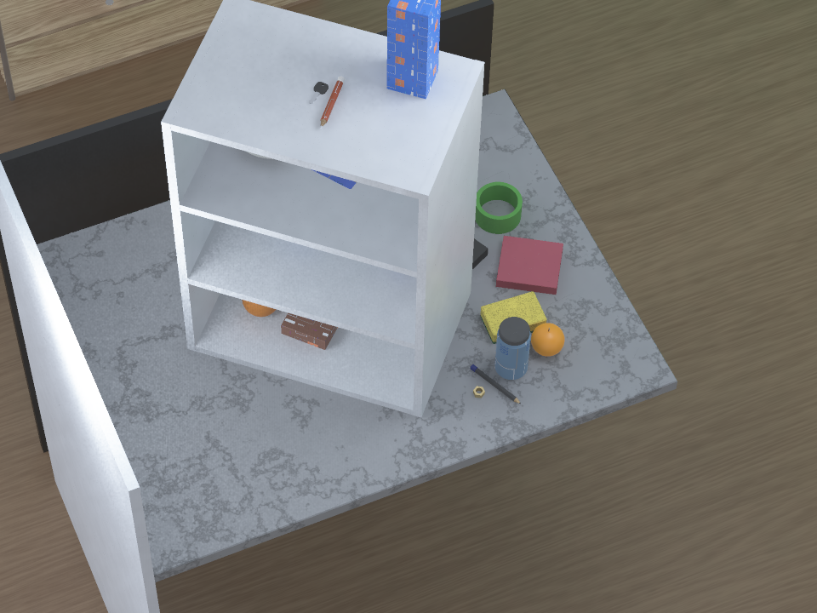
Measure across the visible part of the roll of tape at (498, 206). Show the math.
Real size ≈ 10.6 cm
Edges: (497, 233), (500, 182)
Size in pixels = √((500 - 497)² + (233 - 182)²) = 51 px
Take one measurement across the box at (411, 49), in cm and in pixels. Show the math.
Real size ≈ 8.9 cm
Edges: (388, 49), (439, 49)
Size in pixels = 439 - 388 = 51 px
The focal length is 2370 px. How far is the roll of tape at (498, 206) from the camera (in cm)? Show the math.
Distance = focal length × real size / size in pixels = 2370 × 10.6 / 51 = 492.6 cm
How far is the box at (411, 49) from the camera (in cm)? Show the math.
Distance = focal length × real size / size in pixels = 2370 × 8.9 / 51 = 413.6 cm
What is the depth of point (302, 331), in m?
4.487
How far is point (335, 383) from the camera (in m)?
4.457
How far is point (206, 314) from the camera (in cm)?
451.4
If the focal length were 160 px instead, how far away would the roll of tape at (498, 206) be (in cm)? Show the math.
Distance = focal length × real size / size in pixels = 160 × 10.6 / 51 = 33.3 cm
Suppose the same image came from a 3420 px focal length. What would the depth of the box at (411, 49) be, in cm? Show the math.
Distance = focal length × real size / size in pixels = 3420 × 8.9 / 51 = 596.8 cm
